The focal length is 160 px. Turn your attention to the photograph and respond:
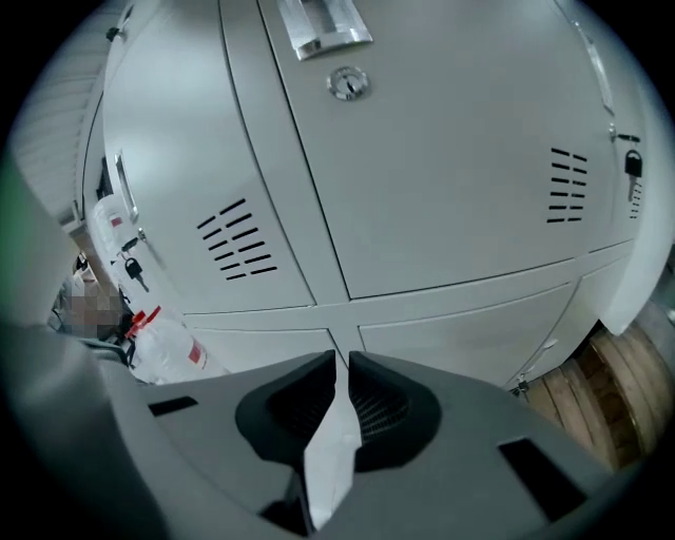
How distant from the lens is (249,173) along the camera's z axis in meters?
0.090

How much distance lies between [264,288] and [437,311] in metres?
0.161

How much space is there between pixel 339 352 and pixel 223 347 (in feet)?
0.741

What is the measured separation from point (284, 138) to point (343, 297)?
123mm

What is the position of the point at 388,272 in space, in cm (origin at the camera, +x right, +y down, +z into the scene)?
(3.6, 0.1, 11.6)

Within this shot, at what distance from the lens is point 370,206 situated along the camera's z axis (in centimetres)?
9.3

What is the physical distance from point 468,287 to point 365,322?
0.097 meters

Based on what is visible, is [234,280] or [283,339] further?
[283,339]

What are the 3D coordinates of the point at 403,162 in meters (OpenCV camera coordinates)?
(0.036, -0.062, 0.077)

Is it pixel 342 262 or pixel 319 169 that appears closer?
pixel 319 169

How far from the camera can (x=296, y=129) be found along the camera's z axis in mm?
74

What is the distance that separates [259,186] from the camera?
94mm

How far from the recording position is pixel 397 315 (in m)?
0.136

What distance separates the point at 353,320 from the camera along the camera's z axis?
0.146 m

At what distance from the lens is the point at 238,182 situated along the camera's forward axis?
9.3 centimetres

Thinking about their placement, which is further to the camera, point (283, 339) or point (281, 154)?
point (283, 339)

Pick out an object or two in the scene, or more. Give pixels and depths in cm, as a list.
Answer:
- locker doors (444,158): 7.1 cm

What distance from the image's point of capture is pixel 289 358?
206 mm
